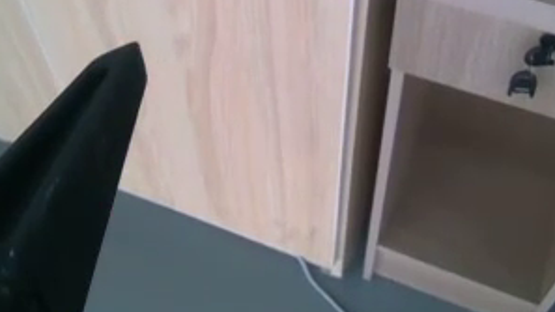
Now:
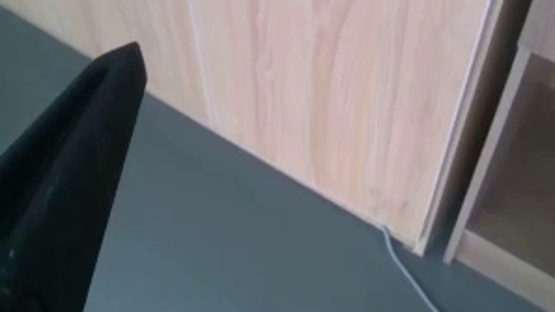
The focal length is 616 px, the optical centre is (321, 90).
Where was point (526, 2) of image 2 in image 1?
[387, 26]
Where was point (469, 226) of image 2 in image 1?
[382, 243]
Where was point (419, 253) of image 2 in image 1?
[337, 275]
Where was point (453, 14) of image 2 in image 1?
[317, 44]
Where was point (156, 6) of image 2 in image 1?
[13, 65]
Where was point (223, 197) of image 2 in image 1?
[125, 252]
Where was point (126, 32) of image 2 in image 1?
out of view
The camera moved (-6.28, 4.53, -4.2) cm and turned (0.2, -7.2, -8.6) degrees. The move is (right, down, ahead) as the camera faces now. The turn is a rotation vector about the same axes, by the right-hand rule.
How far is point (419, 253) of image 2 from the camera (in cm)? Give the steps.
Same point in image 1: (337, 275)
Lens distortion: small
Corrected for the turn = (337, 275) rotated by (-0.2, 7.2, 8.6) degrees = (386, 285)
Disparity in x = 386 - 419 = -33 px
Pixels from centre = 386 - 321 = 65 px
Depth = (focal length * move right - pixels from centre * move ahead) / disparity = (616 * (-6.28) - 65 * (-4.2)) / (-33) = (-3868.48 - (-273)) / (-33) = -3595.48 / (-33) = 109.0 cm
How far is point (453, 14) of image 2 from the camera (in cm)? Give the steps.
Same point in image 1: (317, 44)
Lens distortion: small
Corrected for the turn = (317, 44) rotated by (-0.2, 7.2, 8.6) degrees = (401, 52)
Disparity in x = 401 - 453 = -52 px
Pixels from centre = 401 - 321 = 80 px
Depth = (focal length * move right - pixels from centre * move ahead) / disparity = (616 * (-6.28) - 80 * (-4.2)) / (-52) = (-3868.48 - (-336)) / (-52) = -3532.48 / (-52) = 67.9 cm
